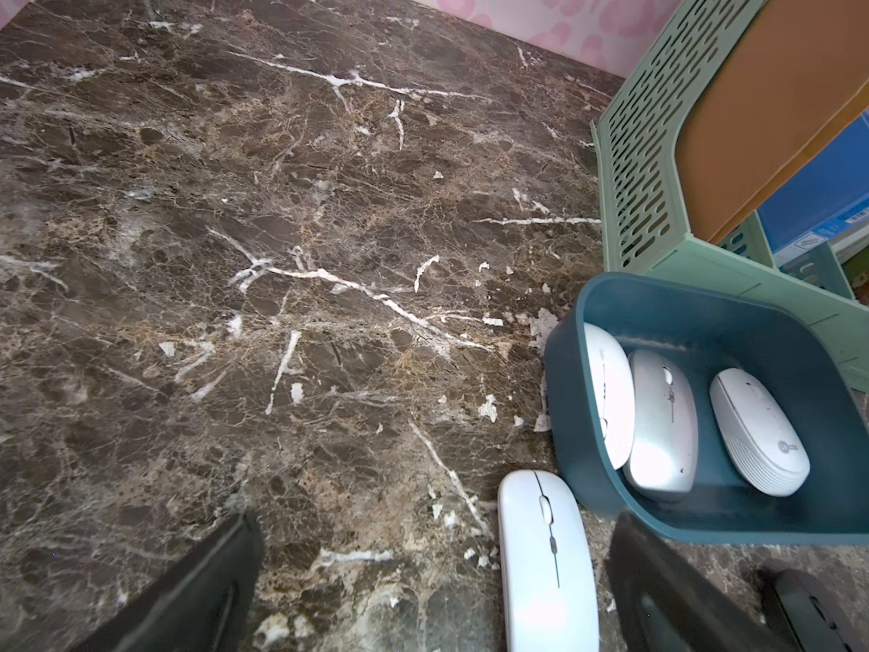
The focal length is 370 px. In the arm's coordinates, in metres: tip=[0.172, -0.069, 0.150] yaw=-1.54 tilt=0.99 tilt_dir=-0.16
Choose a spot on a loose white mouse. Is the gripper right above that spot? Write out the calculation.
Loose white mouse: pixel (543, 564)
Spot straight below the gripper: (366, 533)
Gap right in the image ≈ 0.101 m
Gap up in the image ≈ -0.015 m
Image right, in the arm's axes = (cos(yaw), sin(yaw)) = (cos(-1.54), sin(-1.54)) = (0.031, -1.000)
Image up, in the arm's axes = (-sin(yaw), cos(yaw)) = (1.000, 0.031)
Move = gap right × image right + gap up × image up = 0.101 × (0.031, -1.000) + (-0.015) × (1.000, 0.031) = (-0.012, -0.101) m
Target = tip + move = (0.172, -0.069) + (-0.012, -0.101) = (0.160, -0.170) m
Length of the move = √((-0.012)² + (-0.101)²) = 0.102 m
Lined up (within 0.02 m)? 0.102 ≥ 0.02, so no
